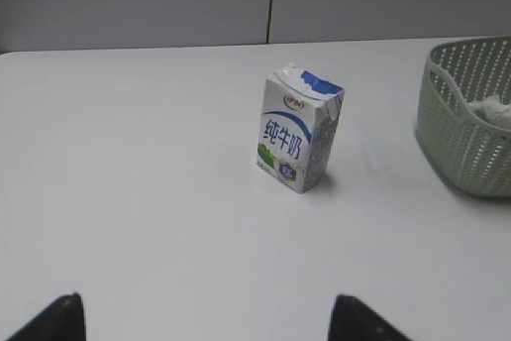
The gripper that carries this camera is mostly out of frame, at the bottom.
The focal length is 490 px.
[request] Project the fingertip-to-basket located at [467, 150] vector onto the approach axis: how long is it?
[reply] 344 mm
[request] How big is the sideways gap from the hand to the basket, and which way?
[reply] right: 250 mm
